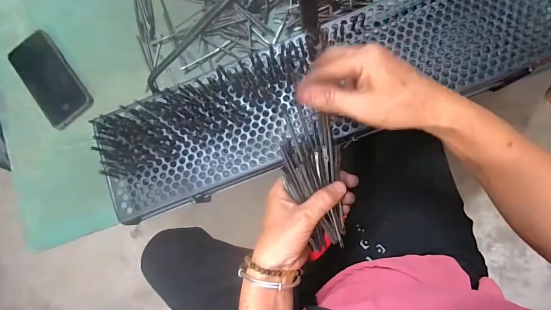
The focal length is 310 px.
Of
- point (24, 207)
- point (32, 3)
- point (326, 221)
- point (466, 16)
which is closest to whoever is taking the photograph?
point (326, 221)

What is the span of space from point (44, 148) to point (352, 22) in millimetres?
498

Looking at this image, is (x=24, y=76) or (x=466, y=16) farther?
(x=24, y=76)

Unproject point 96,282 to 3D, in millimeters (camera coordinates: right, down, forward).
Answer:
(-647, 461, 1122)

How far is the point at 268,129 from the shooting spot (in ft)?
1.230

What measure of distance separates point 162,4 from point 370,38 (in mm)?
346

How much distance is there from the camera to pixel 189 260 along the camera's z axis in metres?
0.634

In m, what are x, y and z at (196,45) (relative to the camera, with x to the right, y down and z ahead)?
(-0.121, -0.169, 0.479)

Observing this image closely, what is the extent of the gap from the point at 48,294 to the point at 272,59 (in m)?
1.304

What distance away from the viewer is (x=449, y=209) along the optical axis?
477mm

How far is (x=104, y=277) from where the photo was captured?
1112 mm

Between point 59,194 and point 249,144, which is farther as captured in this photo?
point 59,194

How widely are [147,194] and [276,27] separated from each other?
0.306m

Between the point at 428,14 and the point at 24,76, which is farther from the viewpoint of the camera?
the point at 24,76

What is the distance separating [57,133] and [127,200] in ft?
0.718

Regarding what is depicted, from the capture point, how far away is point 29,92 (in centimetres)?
50.9

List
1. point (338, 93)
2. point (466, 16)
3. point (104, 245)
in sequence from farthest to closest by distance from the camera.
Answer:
point (104, 245) → point (466, 16) → point (338, 93)

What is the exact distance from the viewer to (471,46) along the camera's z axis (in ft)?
1.161

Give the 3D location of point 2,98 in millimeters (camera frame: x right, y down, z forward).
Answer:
(-451, -93, 517)

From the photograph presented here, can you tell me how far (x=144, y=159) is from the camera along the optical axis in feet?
1.270

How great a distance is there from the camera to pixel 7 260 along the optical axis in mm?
1080

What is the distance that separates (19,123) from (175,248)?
34.3 cm

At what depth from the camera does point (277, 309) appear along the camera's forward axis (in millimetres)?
312
